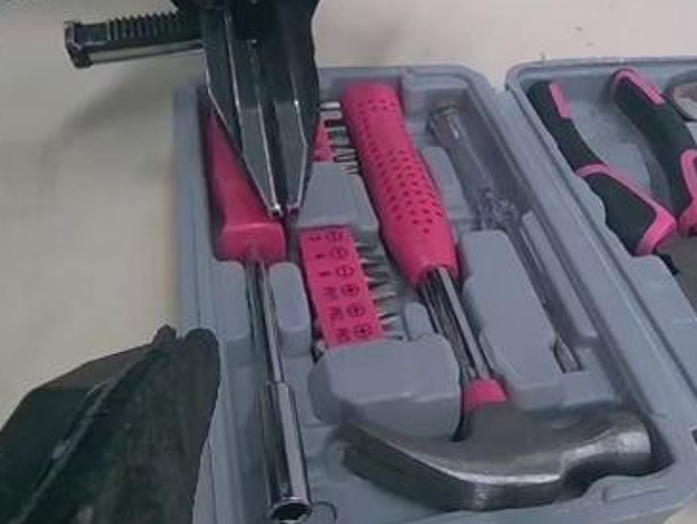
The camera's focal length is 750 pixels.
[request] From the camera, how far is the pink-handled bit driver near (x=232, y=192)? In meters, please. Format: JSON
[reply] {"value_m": 0.234}
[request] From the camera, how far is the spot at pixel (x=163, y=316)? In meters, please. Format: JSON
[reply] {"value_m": 0.225}
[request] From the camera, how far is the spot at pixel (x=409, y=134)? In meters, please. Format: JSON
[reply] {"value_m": 0.278}
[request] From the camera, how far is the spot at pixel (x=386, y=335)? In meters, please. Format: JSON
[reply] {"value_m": 0.208}
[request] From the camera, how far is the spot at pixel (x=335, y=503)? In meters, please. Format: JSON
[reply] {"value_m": 0.176}
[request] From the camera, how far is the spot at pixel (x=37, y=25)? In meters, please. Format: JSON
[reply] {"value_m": 0.344}
